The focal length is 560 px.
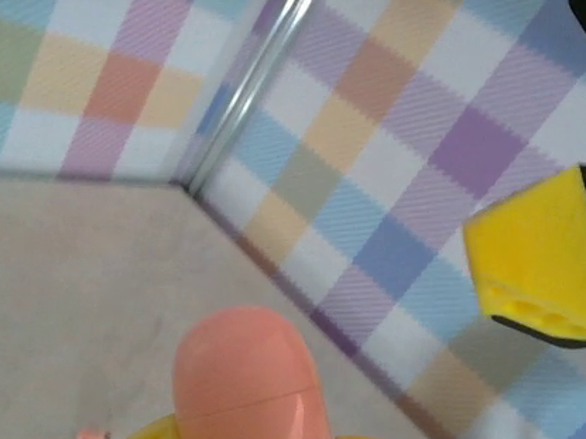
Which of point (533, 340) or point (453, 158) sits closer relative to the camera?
point (533, 340)

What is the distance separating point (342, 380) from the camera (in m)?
0.667

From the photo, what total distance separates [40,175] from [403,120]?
48.1 centimetres

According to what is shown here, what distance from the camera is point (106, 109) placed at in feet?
2.328

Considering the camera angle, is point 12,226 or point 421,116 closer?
point 12,226

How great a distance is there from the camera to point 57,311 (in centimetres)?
49.0

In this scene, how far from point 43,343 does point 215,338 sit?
432 mm

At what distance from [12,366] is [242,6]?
565mm

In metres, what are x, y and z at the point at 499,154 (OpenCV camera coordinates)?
(0.257, -0.080, 0.707)

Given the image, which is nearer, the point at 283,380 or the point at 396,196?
the point at 283,380

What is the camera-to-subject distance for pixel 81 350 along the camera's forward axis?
467 millimetres

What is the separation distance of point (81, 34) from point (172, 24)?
0.129 m

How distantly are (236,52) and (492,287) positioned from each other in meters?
0.736

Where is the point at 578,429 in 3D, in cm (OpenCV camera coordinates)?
(34.2, 25.2, 65.6)

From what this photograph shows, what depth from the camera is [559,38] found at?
67.4cm

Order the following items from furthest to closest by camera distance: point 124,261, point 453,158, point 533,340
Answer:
point 453,158 → point 533,340 → point 124,261

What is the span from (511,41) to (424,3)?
129mm

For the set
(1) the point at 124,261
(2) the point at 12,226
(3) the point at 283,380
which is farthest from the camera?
(1) the point at 124,261

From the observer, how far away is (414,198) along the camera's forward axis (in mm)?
761

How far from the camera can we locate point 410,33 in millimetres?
765

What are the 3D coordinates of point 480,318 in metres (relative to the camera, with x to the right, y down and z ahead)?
(0.242, 0.128, 0.715)

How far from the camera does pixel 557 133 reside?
0.674 metres

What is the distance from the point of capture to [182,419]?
0.074 metres
